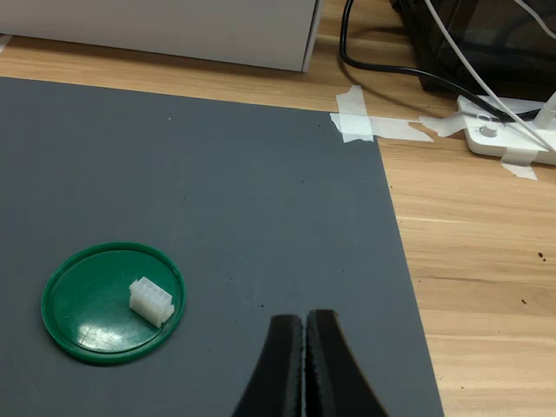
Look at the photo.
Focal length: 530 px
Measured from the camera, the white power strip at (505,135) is 505 mm away.
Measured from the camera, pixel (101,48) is 531 mm away.
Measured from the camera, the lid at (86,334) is 319 mm away.
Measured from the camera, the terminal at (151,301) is 321 mm away.
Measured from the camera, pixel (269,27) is 514 mm away.
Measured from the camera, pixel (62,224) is 377 mm away.
